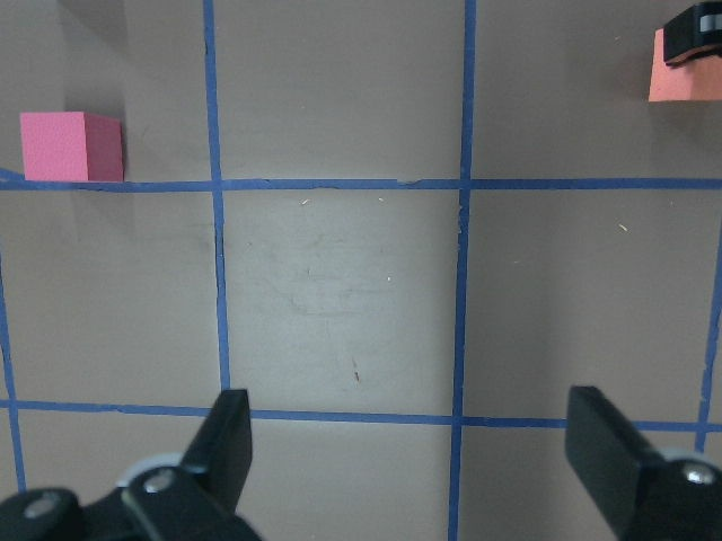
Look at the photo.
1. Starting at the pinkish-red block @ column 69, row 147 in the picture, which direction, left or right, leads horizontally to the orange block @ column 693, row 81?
right
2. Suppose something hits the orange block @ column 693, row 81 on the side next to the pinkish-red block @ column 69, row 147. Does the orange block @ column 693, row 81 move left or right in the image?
right
